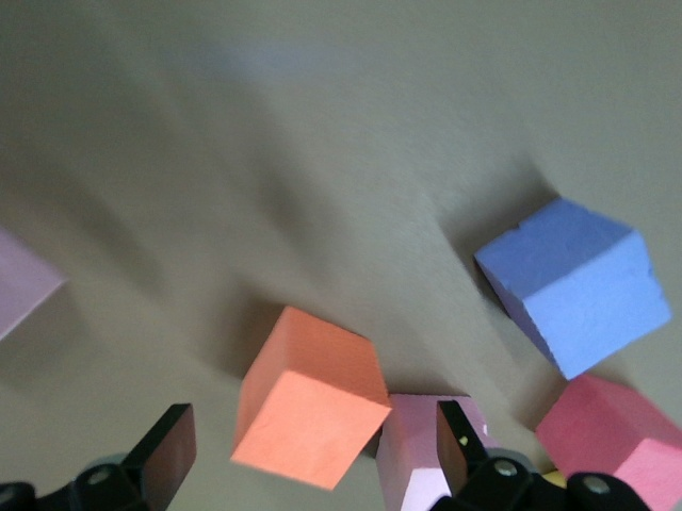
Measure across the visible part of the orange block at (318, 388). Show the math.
True size ≈ 8.3 cm
Edge pixels: (282, 475), (344, 330)
Size in the image = √((344 − 282)² + (475 − 330)²) = 158 px
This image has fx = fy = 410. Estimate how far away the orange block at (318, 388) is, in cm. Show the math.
Depth = focal length × true size ÷ size in the image = 410 × 8.3 ÷ 158 = 21.5 cm
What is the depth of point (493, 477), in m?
0.10
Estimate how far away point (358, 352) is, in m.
0.24
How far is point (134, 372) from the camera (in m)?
0.25
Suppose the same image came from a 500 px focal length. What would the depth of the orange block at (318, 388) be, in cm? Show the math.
Depth = focal length × true size ÷ size in the image = 500 × 8.3 ÷ 158 = 26.3 cm
